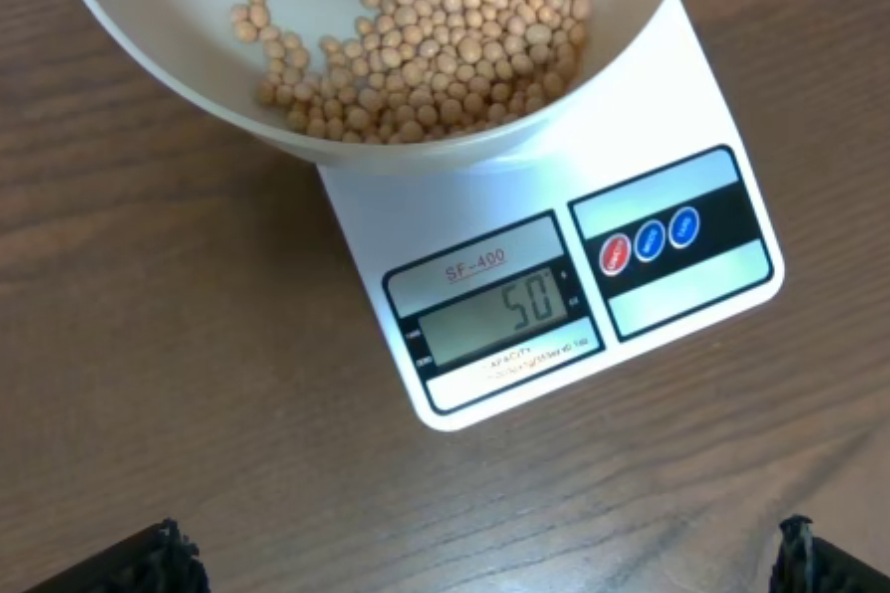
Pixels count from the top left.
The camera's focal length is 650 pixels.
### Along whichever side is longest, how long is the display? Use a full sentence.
From one end to the other, the display is roughly 5.1 centimeters.

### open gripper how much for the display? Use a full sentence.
The display has a width of 2.0 centimeters.

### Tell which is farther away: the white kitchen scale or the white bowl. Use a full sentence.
Of the white kitchen scale and the white bowl, the camera is farther from the white kitchen scale.

